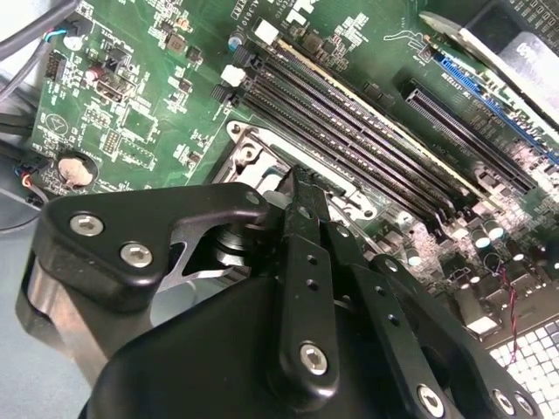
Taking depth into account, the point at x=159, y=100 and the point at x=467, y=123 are 15.7 cm apart.
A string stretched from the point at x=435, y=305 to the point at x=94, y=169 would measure 19.6 cm.
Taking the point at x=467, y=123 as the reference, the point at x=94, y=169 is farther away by 3.8 cm.
